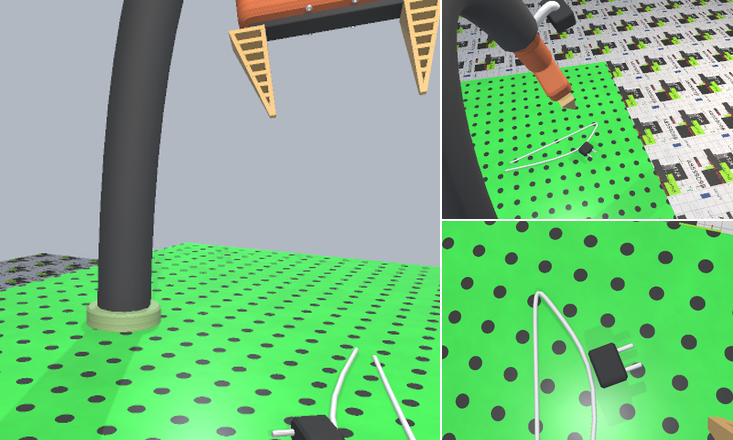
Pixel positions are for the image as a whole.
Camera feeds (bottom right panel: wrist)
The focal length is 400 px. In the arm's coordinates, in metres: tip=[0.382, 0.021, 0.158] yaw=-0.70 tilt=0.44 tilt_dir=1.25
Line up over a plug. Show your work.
Plug: at (610, 364)
Spot straight below the gripper: (595, 416)
Offset right in the picture ~ 0.016 m
Offset up in the picture ~ 0.046 m
Picture right, in the arm's axes = (cos(yaw), sin(yaw)) = (cos(-0.70), sin(-0.70)) = (0.765, -0.644)
Picture up, in the arm's axes = (-sin(yaw), cos(yaw)) = (0.644, 0.765)
Move = offset right * picture right + offset up * picture up = 0.016 * (0.765, -0.644) + 0.046 * (0.644, 0.765) = (0.042, 0.025) m
Target = tip + move = (0.382, 0.021) + (0.042, 0.025) = (0.424, 0.046) m
Distance to move = sqrt(0.042**2 + 0.025**2) = 0.049 m
Lined up before moving (within 0.02 m)? 0.049 >= 0.02, so no
